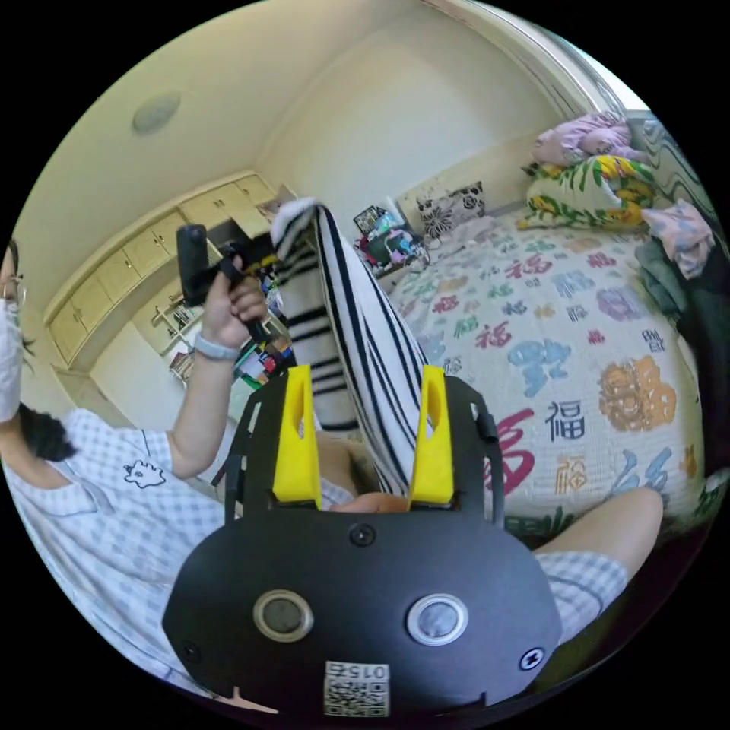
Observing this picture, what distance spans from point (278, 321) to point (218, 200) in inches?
69.13

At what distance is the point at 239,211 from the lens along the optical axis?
74.94 inches

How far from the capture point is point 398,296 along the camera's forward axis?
4.276ft

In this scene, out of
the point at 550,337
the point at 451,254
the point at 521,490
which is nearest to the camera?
the point at 521,490

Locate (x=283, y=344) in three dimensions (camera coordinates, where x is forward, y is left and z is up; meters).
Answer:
(2.335, 0.934, 0.294)

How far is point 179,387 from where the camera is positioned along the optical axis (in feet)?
6.208

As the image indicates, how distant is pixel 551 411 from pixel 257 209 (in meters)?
3.243

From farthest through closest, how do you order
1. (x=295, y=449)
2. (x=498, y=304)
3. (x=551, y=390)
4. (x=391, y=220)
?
(x=391, y=220) → (x=498, y=304) → (x=551, y=390) → (x=295, y=449)

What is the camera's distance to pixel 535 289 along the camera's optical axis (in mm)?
520

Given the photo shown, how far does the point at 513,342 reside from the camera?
45.6 cm

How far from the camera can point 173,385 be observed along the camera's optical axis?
1848 millimetres

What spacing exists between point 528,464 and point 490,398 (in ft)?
0.547

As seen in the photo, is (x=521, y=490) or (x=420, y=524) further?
(x=521, y=490)

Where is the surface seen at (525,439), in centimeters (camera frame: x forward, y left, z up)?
(29.7, -28.0, -12.0)

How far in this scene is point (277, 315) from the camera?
2299 mm

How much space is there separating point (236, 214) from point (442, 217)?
2308mm

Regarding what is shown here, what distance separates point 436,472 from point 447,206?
2.060 m

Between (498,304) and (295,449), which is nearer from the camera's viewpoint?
(295,449)

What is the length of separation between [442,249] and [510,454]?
1.560m

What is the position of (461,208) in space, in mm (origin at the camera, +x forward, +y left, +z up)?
(1357, -801, 1322)

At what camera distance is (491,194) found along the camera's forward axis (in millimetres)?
1259

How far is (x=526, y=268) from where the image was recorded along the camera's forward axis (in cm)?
62.4

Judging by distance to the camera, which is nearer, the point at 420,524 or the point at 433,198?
the point at 420,524
